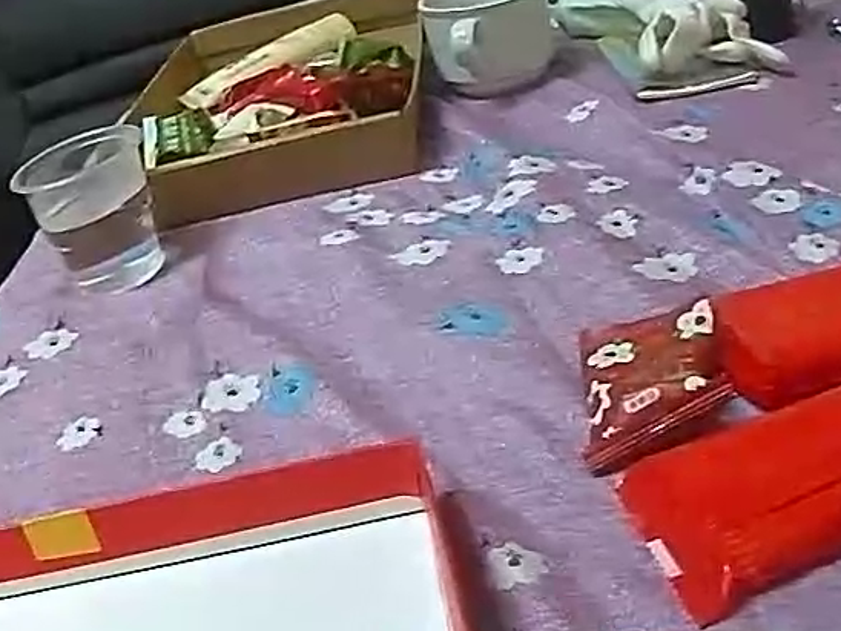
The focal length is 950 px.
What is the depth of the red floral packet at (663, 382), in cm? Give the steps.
Real size ≈ 4.7 cm
Endpoints: (586, 405), (722, 366)
Size in the image = √((722 - 586)² + (405 - 366)²) = 141 px
Distance = focal length × real size / size in the image = 950 × 4.7 / 141 = 31.7 cm
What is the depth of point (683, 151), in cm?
45.3
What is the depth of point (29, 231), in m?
1.44
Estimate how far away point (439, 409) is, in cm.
34.7
